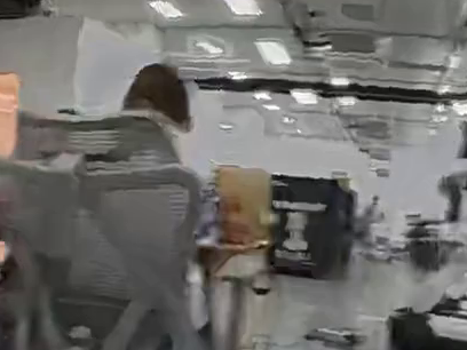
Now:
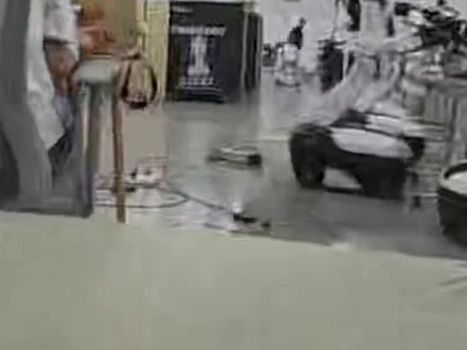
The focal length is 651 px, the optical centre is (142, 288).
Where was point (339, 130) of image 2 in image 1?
[436, 317]
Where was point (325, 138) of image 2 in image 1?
[423, 325]
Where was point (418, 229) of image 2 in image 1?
out of view
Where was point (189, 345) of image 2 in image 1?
out of view
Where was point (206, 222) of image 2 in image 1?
out of view
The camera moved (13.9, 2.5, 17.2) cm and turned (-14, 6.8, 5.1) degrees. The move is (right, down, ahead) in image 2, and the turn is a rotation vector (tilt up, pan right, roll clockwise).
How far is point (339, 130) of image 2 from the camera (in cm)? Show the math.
Match in image 1: (436, 317)
Lens distortion: too large to triangulate
Depth: about 346.7 cm
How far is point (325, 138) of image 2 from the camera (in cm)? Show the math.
Match in image 1: (423, 325)
Lens distortion: too large to triangulate
Depth: about 345.6 cm
